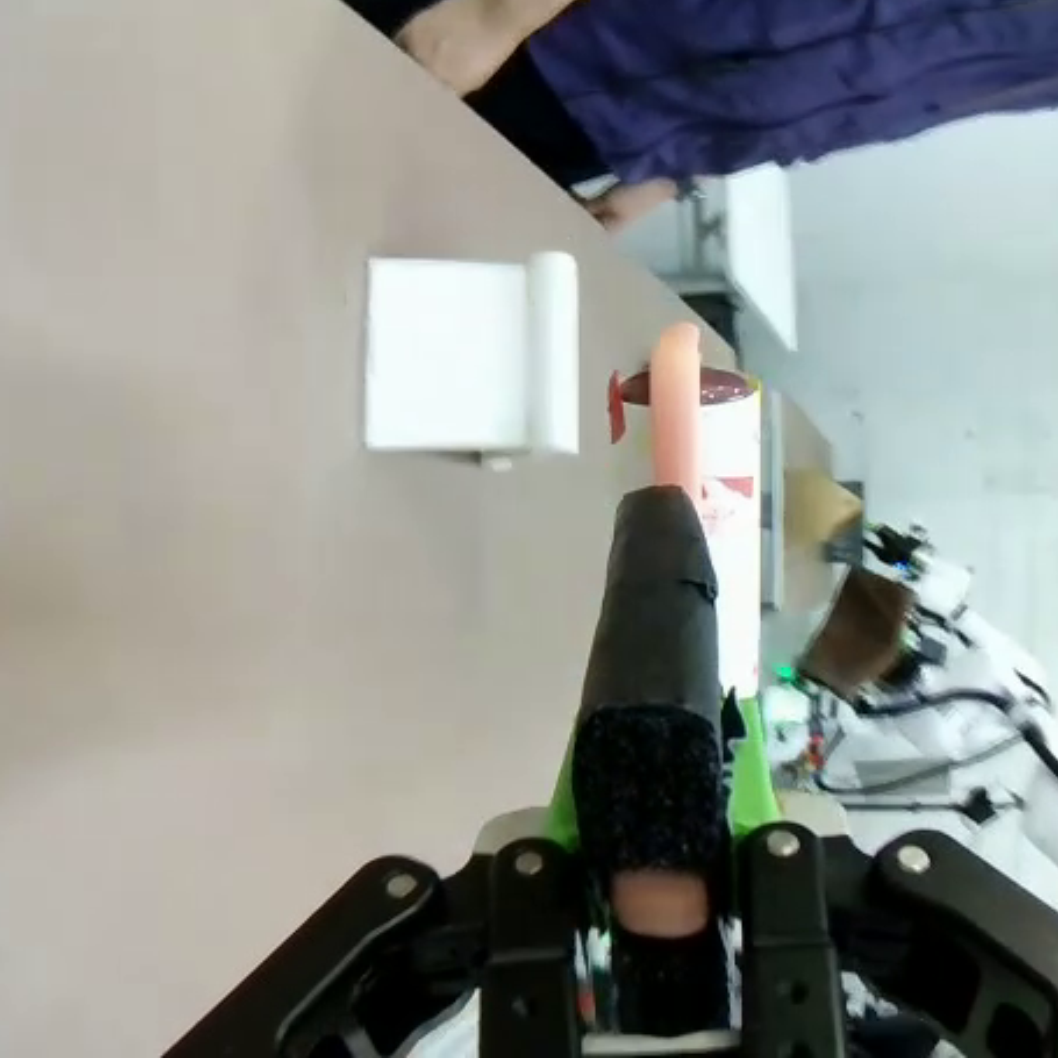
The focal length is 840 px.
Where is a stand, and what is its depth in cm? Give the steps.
Pixel: (470, 359)
Edges: (367, 359), (578, 356)
Size in pixels = sqrt((578 - 367)^2 + (359 - 356)^2) = 211 px
Real size ≈ 11.4 cm
Depth = focal length * real size / size in pixels = 840 * 11.4 / 211 = 45.4 cm
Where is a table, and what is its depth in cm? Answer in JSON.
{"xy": [96, 408], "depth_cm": 26.7}
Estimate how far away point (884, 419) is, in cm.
410.5
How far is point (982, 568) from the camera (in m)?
3.873
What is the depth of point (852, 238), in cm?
371.2
